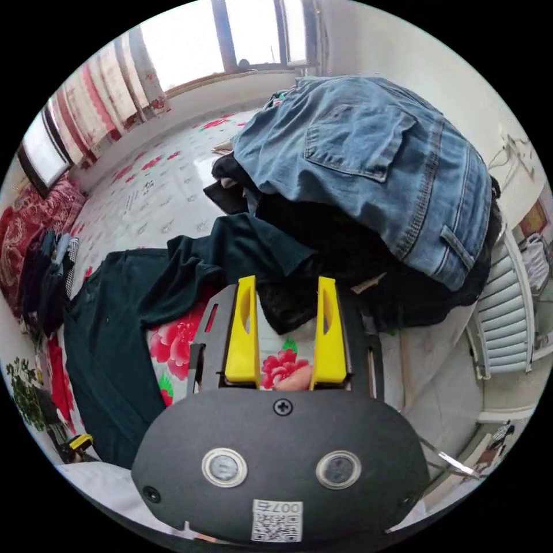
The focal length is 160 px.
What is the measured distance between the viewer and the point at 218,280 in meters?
0.405

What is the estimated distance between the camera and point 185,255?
1.360 feet

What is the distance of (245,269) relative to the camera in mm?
405
